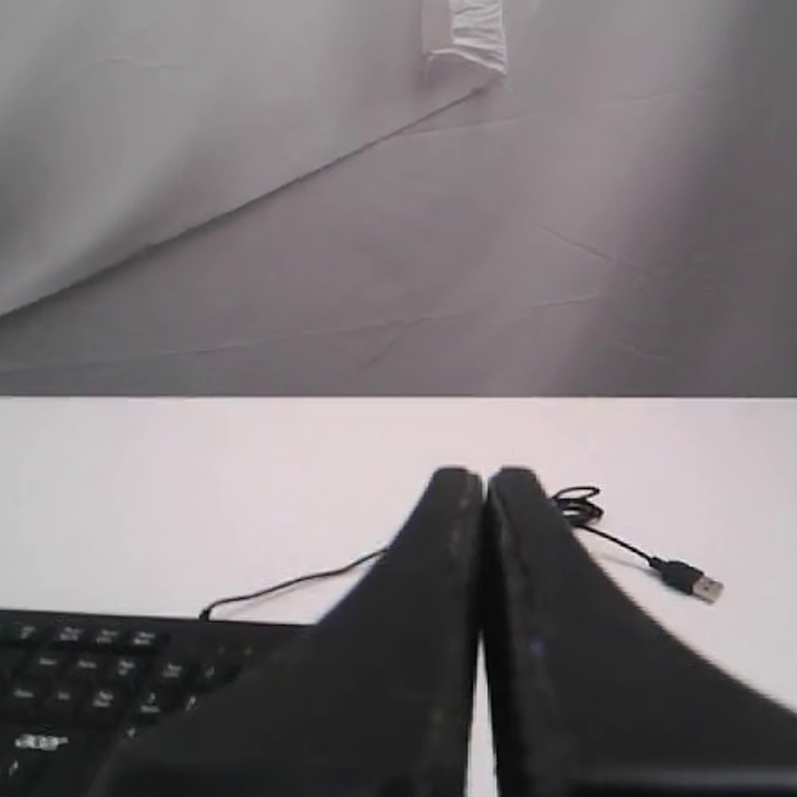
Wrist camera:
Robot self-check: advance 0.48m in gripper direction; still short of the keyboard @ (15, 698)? no
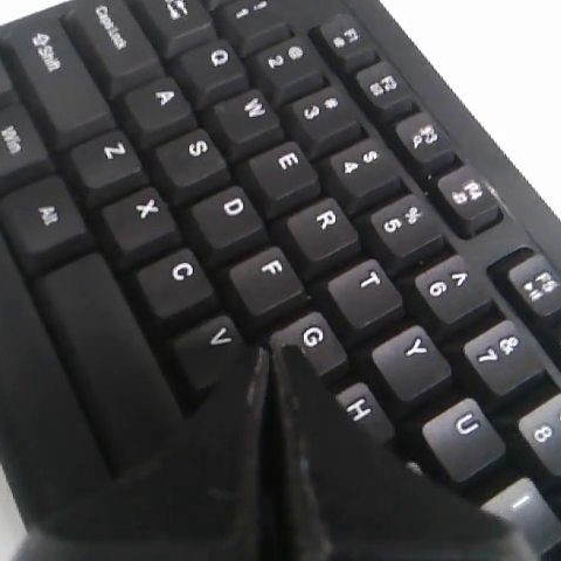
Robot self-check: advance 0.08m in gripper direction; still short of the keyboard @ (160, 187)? no
